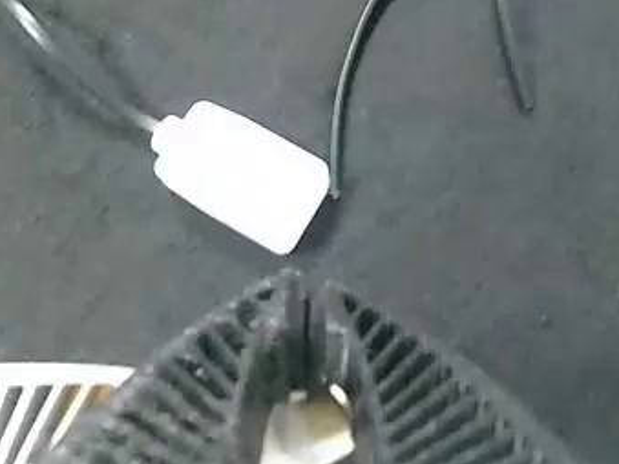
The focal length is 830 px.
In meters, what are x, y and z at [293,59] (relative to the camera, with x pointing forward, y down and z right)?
(0.277, -0.058, -0.006)

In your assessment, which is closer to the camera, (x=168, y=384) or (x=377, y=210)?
(x=168, y=384)

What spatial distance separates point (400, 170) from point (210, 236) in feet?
0.21

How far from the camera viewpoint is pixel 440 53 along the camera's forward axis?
276 millimetres

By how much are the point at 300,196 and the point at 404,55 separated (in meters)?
0.06

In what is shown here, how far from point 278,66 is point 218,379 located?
0.19 m

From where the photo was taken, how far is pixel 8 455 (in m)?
0.12

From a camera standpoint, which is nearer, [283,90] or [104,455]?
[104,455]

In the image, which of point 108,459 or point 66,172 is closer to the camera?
point 108,459

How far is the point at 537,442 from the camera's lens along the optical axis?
9.3cm

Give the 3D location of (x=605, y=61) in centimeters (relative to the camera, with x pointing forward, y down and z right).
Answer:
(27.4, -5.8, 10.0)

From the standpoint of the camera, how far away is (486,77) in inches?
10.80

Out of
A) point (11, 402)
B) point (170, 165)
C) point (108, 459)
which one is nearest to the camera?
point (108, 459)

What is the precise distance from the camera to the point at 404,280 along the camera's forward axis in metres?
0.26

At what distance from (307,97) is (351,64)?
0.73 inches

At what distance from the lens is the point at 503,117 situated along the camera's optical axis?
0.27m

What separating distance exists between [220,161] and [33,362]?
84 millimetres

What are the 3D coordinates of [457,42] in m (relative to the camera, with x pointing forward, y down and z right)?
(0.276, -0.064, 0.050)

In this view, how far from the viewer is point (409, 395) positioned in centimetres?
10.6

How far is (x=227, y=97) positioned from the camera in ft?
0.91

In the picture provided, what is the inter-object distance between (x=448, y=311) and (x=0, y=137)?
6.11 inches

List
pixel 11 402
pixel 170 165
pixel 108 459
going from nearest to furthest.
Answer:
1. pixel 108 459
2. pixel 11 402
3. pixel 170 165

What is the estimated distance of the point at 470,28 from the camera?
0.28 m
